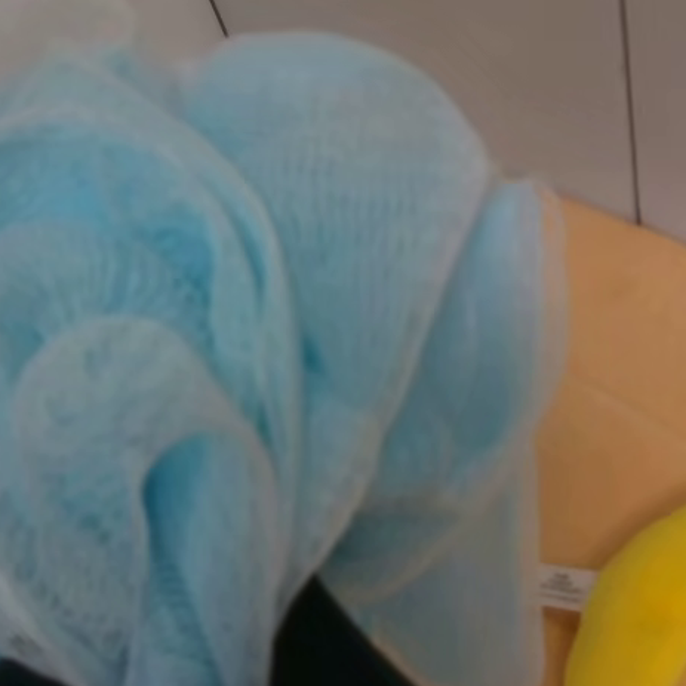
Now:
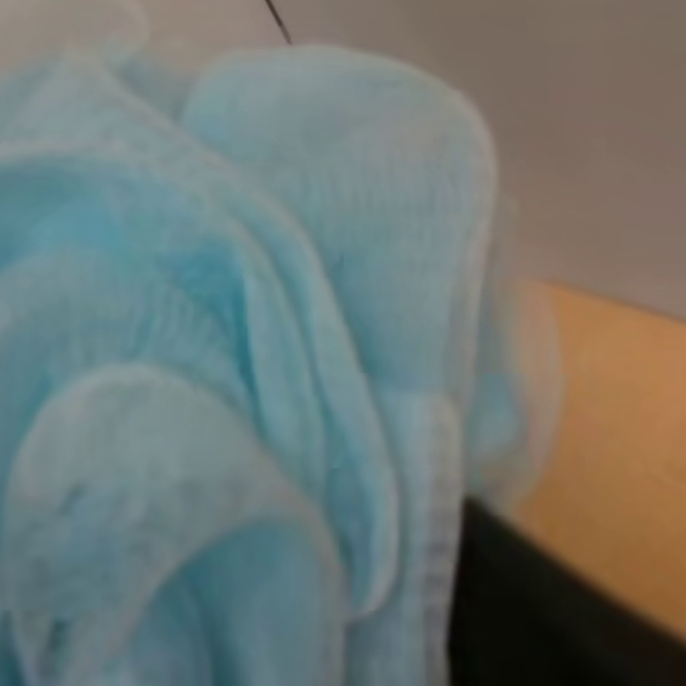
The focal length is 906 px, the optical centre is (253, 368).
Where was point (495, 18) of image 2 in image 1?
out of view
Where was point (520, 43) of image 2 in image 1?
out of view
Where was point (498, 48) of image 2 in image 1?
out of view
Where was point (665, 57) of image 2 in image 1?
out of view
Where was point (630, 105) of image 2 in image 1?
out of view
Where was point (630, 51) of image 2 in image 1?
out of view
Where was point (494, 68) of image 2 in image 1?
out of view
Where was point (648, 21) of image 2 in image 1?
out of view
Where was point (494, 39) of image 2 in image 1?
out of view
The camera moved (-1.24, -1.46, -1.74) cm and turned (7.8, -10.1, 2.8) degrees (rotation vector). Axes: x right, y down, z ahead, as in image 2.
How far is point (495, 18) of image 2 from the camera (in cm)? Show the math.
In image 1: out of view, so can't triangulate
Depth ≈ 63.8 cm
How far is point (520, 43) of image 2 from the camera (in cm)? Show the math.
In image 1: out of view, so can't triangulate
Depth ≈ 61.7 cm
